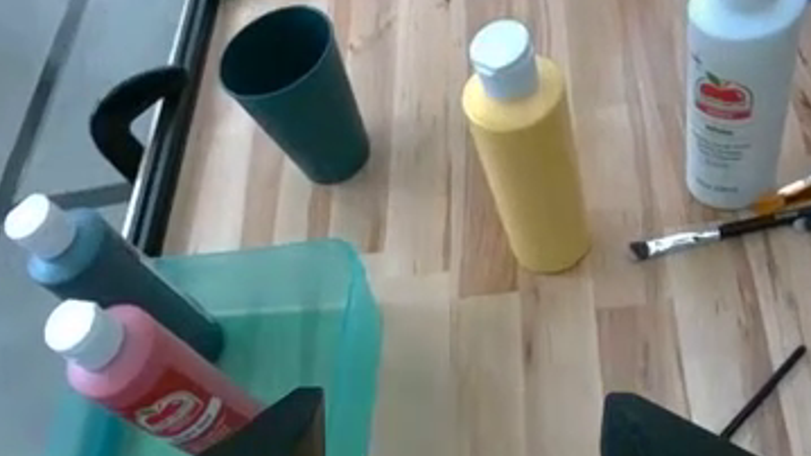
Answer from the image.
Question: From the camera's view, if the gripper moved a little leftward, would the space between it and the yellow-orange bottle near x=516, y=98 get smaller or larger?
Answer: larger

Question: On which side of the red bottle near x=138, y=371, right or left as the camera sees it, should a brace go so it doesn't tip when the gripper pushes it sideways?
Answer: left

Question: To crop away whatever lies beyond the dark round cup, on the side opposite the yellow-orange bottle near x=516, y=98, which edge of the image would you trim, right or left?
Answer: left

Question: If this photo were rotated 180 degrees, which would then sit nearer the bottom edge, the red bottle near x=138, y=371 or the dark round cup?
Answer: the dark round cup

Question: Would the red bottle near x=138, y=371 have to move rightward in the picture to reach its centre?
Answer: yes

